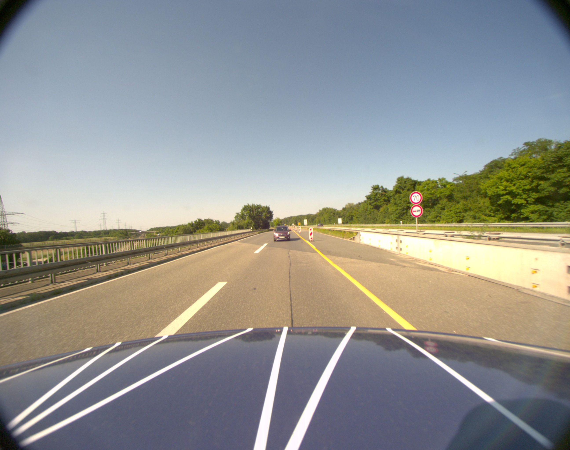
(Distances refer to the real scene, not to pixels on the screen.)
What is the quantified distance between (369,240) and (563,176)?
17792mm

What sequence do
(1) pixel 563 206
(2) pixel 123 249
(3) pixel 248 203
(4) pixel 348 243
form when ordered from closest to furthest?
(2) pixel 123 249 → (4) pixel 348 243 → (1) pixel 563 206 → (3) pixel 248 203

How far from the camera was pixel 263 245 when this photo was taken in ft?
53.6

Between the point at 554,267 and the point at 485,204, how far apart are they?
32.2 meters

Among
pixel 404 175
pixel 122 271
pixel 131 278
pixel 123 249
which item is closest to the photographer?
pixel 131 278

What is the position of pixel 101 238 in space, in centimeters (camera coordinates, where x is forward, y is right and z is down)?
(6589, -6073, 380)

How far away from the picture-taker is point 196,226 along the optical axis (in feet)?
254

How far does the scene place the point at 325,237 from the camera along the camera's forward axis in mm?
22241

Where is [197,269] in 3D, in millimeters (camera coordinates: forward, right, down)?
(7990, -3543, 1706)

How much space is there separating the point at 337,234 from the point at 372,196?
109 ft

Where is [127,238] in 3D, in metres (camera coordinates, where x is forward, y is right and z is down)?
(68.36, -54.27, 3.84)

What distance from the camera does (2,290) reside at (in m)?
4.43

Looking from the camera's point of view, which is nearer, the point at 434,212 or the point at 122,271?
the point at 122,271

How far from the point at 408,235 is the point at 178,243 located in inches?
571

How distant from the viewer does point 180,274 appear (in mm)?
7299

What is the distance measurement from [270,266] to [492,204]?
2932 cm

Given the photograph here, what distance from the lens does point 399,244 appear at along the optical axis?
8919 mm

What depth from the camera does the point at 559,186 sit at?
1656 cm

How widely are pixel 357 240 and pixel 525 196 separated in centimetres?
1869

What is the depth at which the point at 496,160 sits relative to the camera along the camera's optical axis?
4377 cm

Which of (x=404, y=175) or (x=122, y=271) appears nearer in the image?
(x=122, y=271)

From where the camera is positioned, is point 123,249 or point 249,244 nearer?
point 123,249

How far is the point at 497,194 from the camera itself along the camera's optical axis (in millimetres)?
21458
